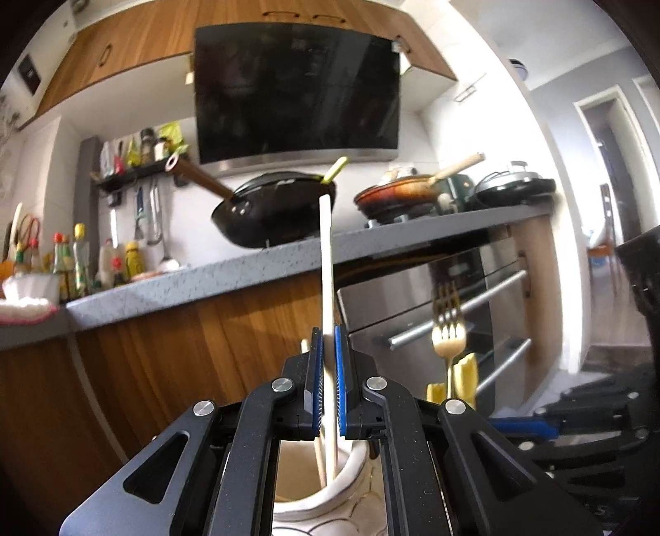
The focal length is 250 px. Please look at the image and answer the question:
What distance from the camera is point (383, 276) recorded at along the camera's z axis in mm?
441

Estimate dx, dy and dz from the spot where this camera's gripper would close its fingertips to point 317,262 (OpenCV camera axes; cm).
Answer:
(-1.9, -4.9, 24.0)

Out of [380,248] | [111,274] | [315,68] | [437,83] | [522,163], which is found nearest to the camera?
[380,248]

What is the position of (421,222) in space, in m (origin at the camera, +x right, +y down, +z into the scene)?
(0.170, -0.094, 0.446)

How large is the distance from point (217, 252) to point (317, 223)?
0.44 metres

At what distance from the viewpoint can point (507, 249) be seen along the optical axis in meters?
0.60

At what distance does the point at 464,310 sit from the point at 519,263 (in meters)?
0.36

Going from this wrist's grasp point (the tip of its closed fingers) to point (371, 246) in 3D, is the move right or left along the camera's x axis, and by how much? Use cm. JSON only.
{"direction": "right", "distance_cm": 6.5}

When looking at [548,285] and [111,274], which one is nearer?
[111,274]

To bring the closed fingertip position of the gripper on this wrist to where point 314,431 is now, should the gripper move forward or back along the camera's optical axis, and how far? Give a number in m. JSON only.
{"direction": "back", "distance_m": 0.065}

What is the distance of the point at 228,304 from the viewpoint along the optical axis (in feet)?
1.14

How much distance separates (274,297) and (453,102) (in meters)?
1.35

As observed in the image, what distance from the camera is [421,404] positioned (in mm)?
73

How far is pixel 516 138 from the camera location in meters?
0.78

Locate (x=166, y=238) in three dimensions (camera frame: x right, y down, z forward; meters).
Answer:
(-0.604, -0.126, 0.794)

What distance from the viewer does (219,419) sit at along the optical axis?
0.07 m

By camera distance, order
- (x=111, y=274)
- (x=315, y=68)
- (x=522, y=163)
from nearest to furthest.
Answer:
(x=111, y=274)
(x=522, y=163)
(x=315, y=68)

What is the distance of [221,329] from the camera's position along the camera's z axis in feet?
1.12

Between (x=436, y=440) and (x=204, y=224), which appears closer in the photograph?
(x=436, y=440)

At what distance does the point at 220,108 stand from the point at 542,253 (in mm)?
1284

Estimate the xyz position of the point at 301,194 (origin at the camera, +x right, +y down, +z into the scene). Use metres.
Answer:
(-0.067, -0.181, 0.569)

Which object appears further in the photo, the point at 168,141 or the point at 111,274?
the point at 168,141

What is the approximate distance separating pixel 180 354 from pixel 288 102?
0.91 meters

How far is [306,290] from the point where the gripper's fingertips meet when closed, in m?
0.26

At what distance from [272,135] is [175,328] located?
0.81 metres

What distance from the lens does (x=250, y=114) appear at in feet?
2.52

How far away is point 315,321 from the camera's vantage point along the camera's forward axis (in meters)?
0.39
